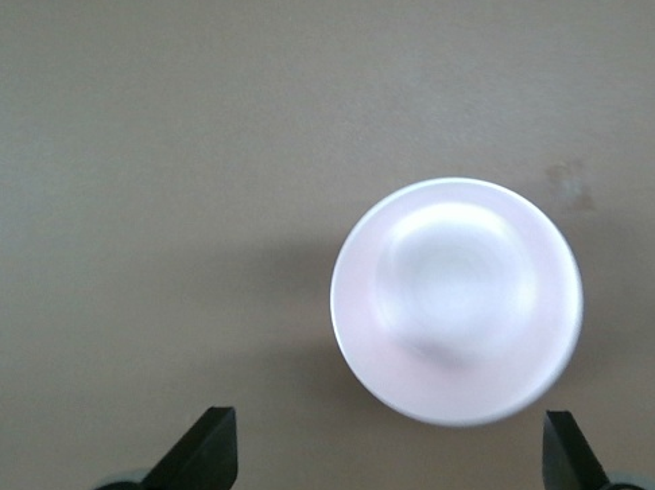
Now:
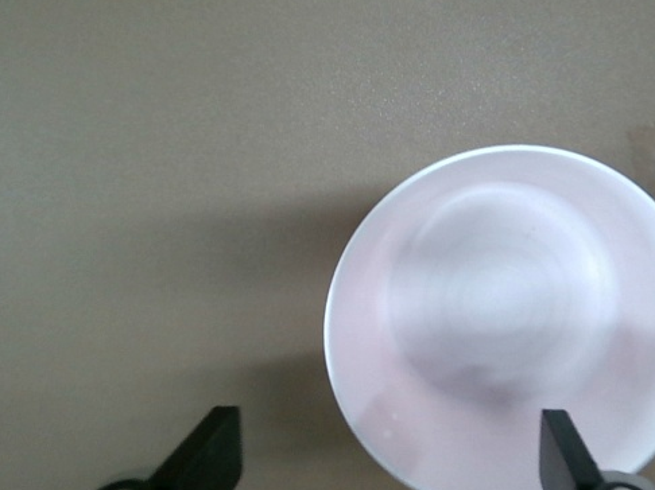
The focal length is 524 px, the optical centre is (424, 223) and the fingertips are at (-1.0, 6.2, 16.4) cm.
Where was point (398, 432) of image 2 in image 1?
[392, 385]
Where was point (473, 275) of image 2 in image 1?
[435, 271]
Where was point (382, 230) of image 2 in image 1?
[369, 239]
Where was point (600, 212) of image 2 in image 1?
[520, 223]
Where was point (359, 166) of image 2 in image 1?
[358, 188]
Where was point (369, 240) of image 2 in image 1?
[362, 244]
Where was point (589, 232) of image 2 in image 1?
[515, 238]
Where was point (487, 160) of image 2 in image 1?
[443, 187]
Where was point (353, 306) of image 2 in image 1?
[351, 293]
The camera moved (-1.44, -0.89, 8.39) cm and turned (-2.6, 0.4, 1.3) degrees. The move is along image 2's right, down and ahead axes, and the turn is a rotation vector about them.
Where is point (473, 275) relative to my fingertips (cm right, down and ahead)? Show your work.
Same point in image 1: (435, 271)
Lens distortion: small
Corrected for the turn = (435, 271) rotated by (2.6, -0.4, -1.3) degrees = (432, 247)
Shift in x = 432 - 473 = -41 px
Pixels from centre = 432 - 424 = 8 px
Depth = (focal length · move right - pixels from centre · move ahead) / shift = (524 · (-1.44) - 8 · 8.39) / (-41) = (-754.56 - 67.12) / (-41) = -821.68 / (-41) = 20.0 cm
Right of the camera = (x - centre x) · depth / focal length = (473 - 424) · 20.0 / 524 = 1.9 cm
Down from the camera = (y - centre y) · depth / focal length = (275 - 223) · 20.0 / 524 = 2.0 cm
From the fingertips = (right, down, depth) - fingertips = (1.9, 2.0, 20.0) - (-1.0, 6.2, 16.4) = (2.9, -4.2, 3.6) cm
Between the fingers? no
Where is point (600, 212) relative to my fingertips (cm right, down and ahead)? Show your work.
Same point in image 1: (520, 223)
Lens distortion: small
Corrected for the turn = (520, 223) rotated by (2.6, -0.4, -1.3) degrees = (516, 197)
Shift in x = 516 - 600 = -84 px
Pixels from centre = 516 - 424 = 92 px
Depth = (focal length · move right - pixels from centre · move ahead) / shift = (524 · (-1.44) - 92 · 8.39) / (-84) = (-754.56 - 771.88) / (-84) = -1526.44 / (-84) = 18.2 cm
Right of the camera = (x - centre x) · depth / focal length = (600 - 424) · 18.2 / 524 = 6.1 cm
Down from the camera = (y - centre y) · depth / focal length = (212 - 223) · 18.2 / 524 = -0.4 cm
From the fingertips = (right, down, depth) - fingertips = (6.1, -0.4, 18.2) - (-1.0, 6.2, 16.4) = (7.1, -6.6, 1.8) cm
Between the fingers? no
